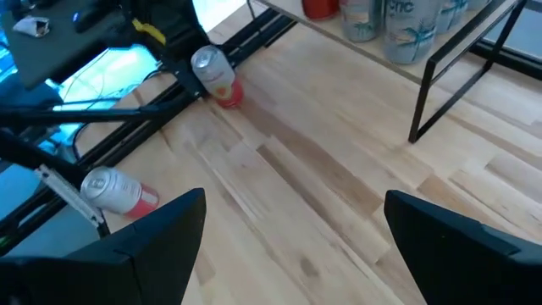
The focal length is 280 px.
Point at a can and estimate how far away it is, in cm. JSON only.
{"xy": [411, 13], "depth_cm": 28.2}
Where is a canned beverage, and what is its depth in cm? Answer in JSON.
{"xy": [212, 68], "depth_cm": 49.9}
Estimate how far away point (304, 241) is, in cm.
42.2
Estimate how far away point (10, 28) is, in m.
0.960
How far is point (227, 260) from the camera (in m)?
0.441
